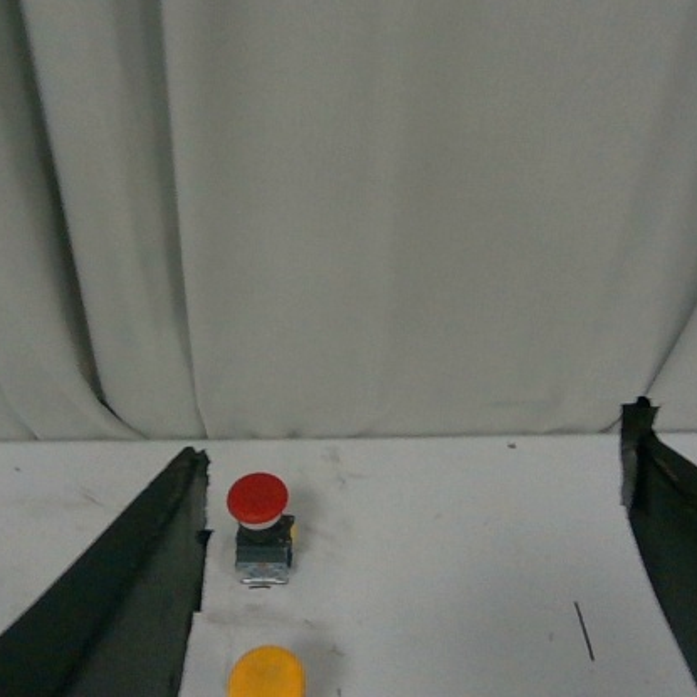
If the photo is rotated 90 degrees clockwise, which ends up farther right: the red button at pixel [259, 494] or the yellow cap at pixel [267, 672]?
the red button

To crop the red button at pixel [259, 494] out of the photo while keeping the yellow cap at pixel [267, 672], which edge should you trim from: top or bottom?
top

